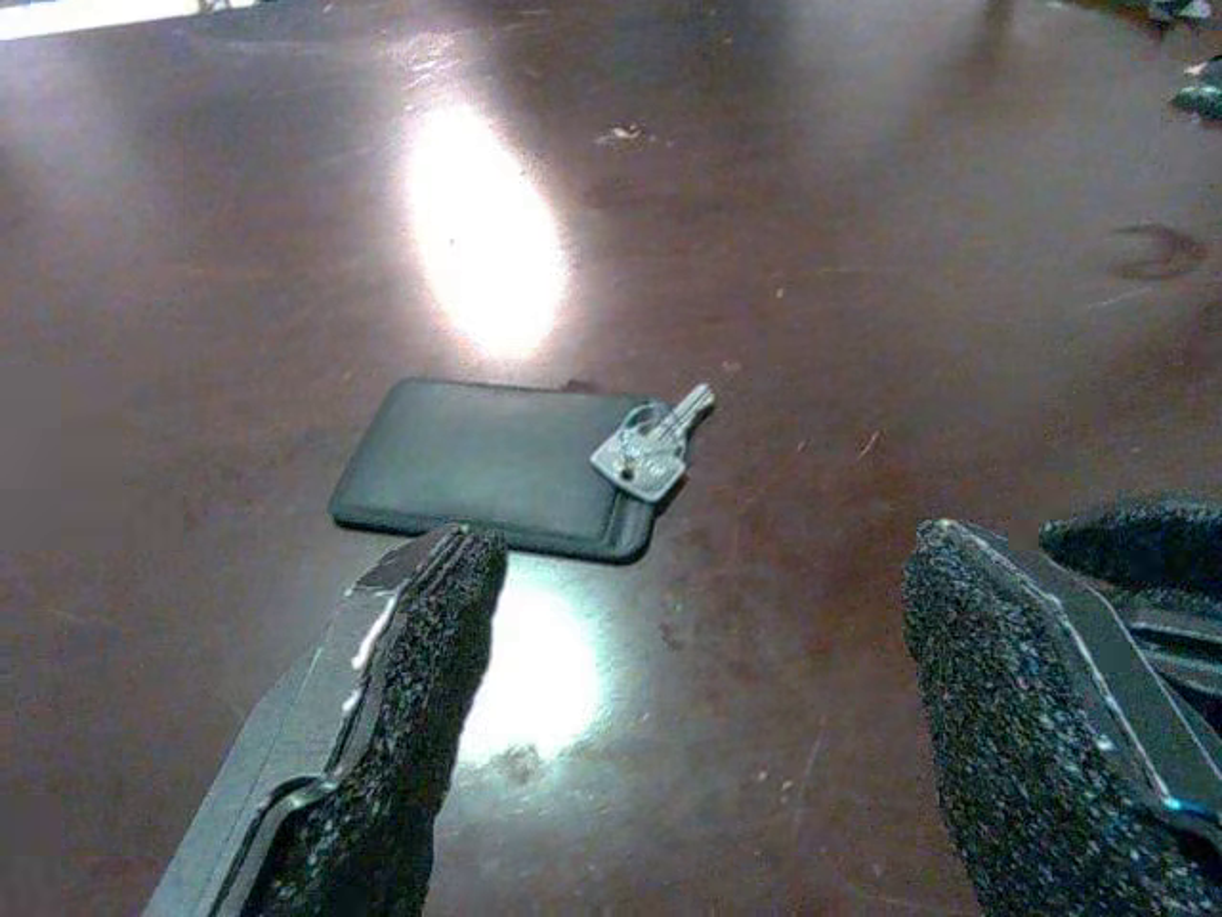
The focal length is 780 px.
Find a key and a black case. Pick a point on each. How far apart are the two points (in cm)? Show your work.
Key: pixel (642, 457), depth ~ 25.2 cm
Black case: pixel (489, 457), depth ~ 26.1 cm
Difference in the image plane ~ 5.1 cm
Depth difference = 26.1 - 25.2 = 0.9 cm
Distance = sqrt(difference in the image plane**2 + depth difference**2) = sqrt(5.1**2 + 0.9**2) = 5.2 cm
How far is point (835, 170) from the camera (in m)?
0.357
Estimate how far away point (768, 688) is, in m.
0.205
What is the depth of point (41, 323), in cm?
33.5
